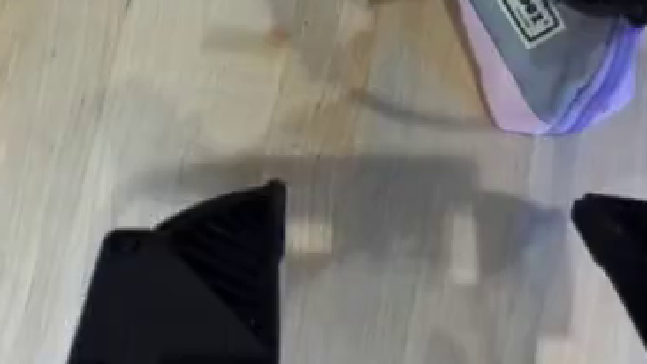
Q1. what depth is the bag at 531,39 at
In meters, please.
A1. Approx. 0.295 m

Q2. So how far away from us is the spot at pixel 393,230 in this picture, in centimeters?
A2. Approx. 33.5 cm

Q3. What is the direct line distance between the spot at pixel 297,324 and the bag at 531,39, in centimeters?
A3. Approx. 17.7 cm

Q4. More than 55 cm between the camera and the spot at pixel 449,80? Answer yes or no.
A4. No

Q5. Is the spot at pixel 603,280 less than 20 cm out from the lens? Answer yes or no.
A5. No

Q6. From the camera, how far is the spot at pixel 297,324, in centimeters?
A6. Approx. 33.0 cm

